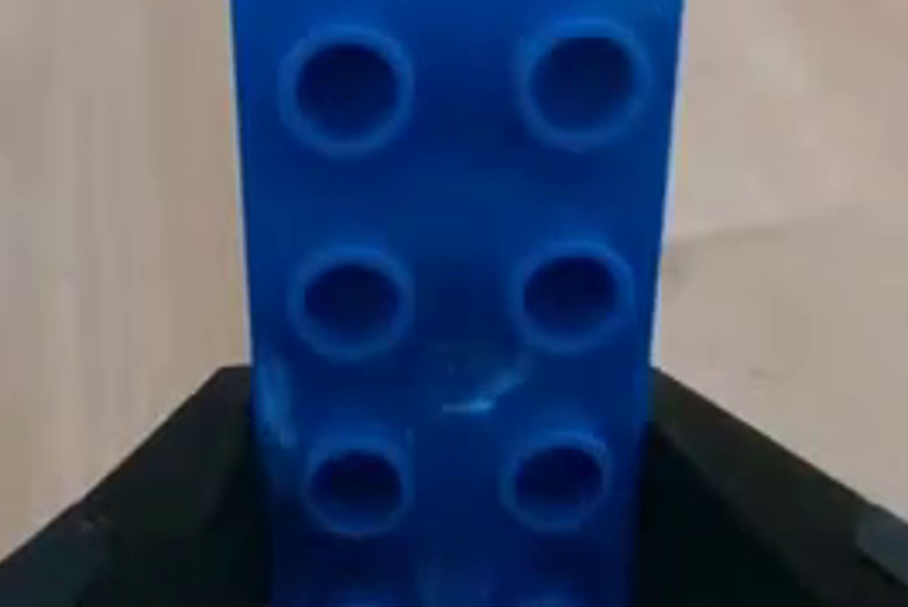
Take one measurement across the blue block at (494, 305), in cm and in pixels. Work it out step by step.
True span ≈ 3.0 cm
Edge pixels: (252, 313), (653, 301)
Apparent span = √((653 - 252)² + (313 - 301)²) = 401 px
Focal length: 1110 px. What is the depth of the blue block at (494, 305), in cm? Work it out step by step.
Depth = focal length × true span / apparent span = 1110 × 3.0 / 401 = 8.3 cm
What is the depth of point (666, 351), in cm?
20.7
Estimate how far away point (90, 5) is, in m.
0.27
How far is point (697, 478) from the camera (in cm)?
7.9
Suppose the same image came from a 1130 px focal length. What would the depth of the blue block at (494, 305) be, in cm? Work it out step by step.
Depth = focal length × true span / apparent span = 1130 × 3.0 / 401 = 8.5 cm
